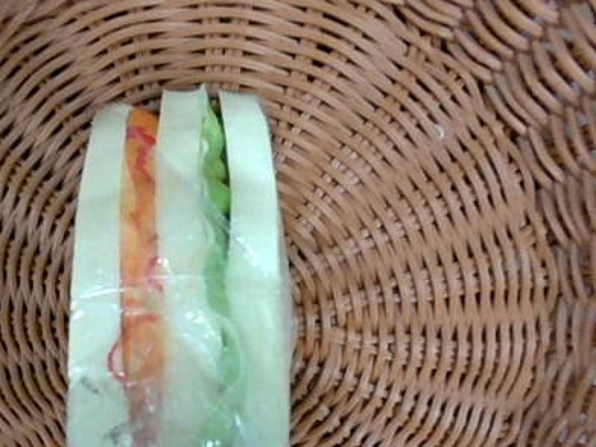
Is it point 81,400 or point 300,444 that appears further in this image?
point 300,444

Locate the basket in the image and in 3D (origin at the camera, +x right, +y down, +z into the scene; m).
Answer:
(484, 283), at (0.058, 0.019, 0.189)

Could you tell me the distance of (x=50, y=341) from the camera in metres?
0.19

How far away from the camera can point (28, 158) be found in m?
0.19

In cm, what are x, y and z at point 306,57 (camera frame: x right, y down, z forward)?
(0.2, -5.0, 18.4)

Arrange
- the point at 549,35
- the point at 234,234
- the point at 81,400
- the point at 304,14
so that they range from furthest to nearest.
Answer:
the point at 304,14 > the point at 549,35 > the point at 234,234 > the point at 81,400

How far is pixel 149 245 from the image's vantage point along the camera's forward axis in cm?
12.7

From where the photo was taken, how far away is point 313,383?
0.641ft

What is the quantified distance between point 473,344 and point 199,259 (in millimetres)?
106

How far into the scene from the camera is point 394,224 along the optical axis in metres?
0.19

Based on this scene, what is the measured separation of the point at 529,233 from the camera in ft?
0.63

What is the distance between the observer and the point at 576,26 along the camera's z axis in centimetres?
15.6

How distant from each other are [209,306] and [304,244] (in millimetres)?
71

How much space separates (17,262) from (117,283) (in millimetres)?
89

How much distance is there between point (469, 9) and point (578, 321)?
0.10m

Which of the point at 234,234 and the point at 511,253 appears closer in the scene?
the point at 234,234

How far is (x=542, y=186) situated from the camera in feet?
0.62

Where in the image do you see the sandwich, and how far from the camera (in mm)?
(175, 405), 115 mm

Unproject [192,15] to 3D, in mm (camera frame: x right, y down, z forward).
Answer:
(-32, -63, 182)
